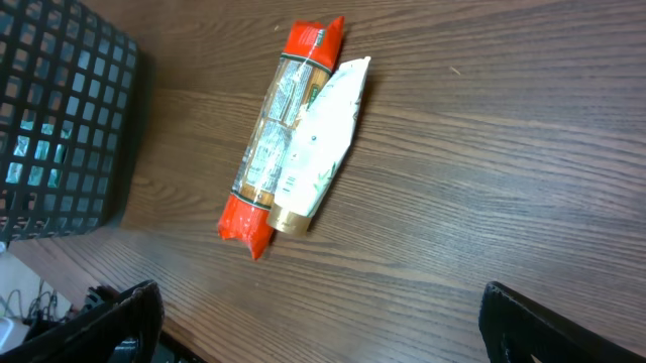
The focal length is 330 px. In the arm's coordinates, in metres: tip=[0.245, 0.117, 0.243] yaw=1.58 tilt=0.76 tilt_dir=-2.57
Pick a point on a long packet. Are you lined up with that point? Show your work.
Long packet: pixel (310, 51)
Going straight down, the gripper lands at: (439, 259)
Offset right in the picture ~ -0.126 m
Offset up in the picture ~ 0.237 m
Picture right, in the arm's axes = (cos(yaw), sin(yaw)) = (cos(1.58), sin(1.58)) = (-0.009, 1.000)
Picture up, in the arm's axes = (-sin(yaw), cos(yaw)) = (-1.000, -0.009)
Move = offset right * picture right + offset up * picture up = -0.126 * (-0.009, 1.000) + 0.237 * (-1.000, -0.009) = (-0.236, -0.128) m
New position = tip + move = (0.245, 0.117) + (-0.236, -0.128) = (0.009, -0.011) m
Length of the move = sqrt((-0.236)**2 + (-0.128)**2) = 0.268 m
Lined up (within 0.02 m)? 0.268 >= 0.02, so no
